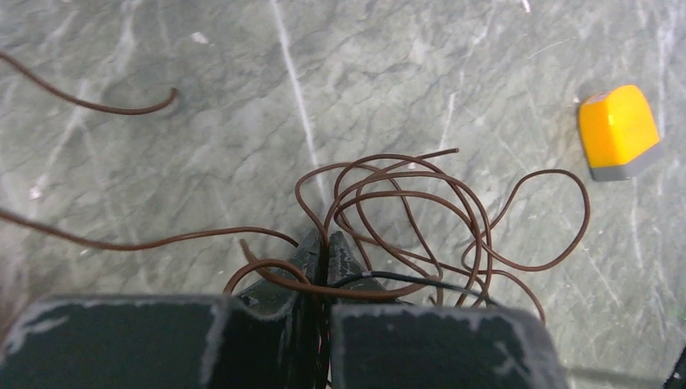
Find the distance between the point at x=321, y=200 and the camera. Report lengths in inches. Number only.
6.1

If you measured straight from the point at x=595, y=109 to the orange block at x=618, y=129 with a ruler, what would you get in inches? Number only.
0.7

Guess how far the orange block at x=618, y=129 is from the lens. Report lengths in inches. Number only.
8.1

